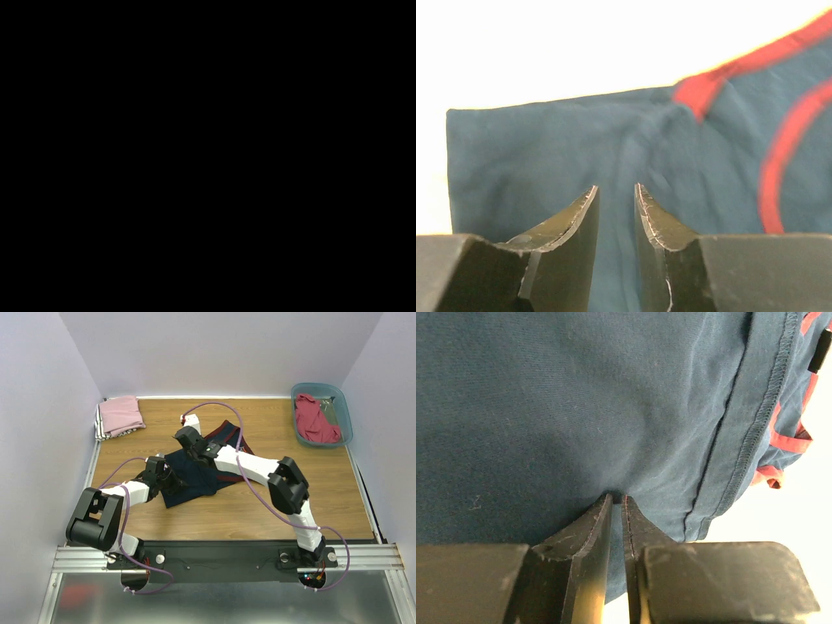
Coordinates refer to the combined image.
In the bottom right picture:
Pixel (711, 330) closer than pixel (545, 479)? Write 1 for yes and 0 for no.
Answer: 0
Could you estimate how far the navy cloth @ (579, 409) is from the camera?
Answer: 0.102 m
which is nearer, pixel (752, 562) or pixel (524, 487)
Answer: pixel (752, 562)
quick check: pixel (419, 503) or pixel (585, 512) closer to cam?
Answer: pixel (419, 503)
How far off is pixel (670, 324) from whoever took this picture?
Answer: 0.110 m
